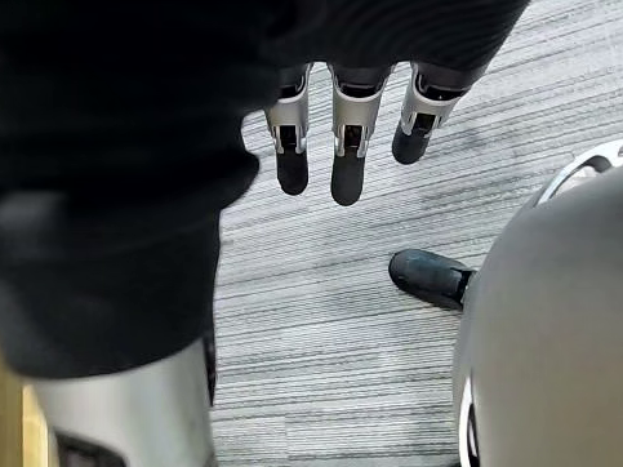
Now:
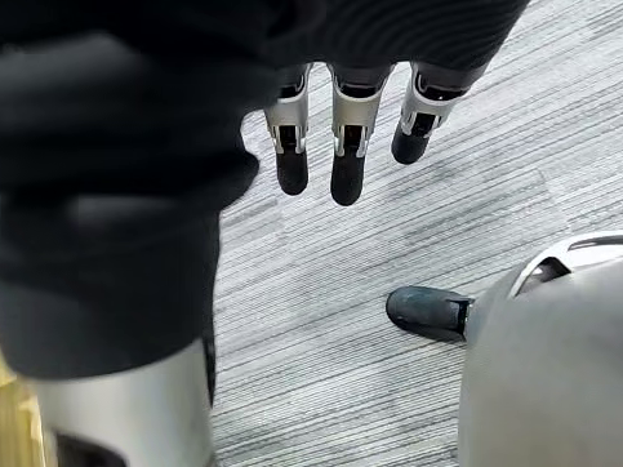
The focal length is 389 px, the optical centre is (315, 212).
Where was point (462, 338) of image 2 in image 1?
[459, 306]
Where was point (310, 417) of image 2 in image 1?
[297, 354]
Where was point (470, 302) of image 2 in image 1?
[472, 273]
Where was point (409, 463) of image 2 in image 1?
[384, 412]
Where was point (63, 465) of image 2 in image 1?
on the gripper
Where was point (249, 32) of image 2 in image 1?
on the gripper
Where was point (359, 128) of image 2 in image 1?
on the gripper
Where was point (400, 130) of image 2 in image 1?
on the gripper
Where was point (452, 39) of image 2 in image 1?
on the gripper
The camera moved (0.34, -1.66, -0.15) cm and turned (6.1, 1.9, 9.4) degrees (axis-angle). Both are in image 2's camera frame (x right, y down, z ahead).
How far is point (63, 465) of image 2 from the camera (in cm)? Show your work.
In image 1: it moves with the camera, so can't triangulate
Depth by eye ≈ 6.0 cm
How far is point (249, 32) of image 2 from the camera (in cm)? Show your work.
In image 1: it moves with the camera, so can't triangulate
Depth by eye ≈ 5.0 cm
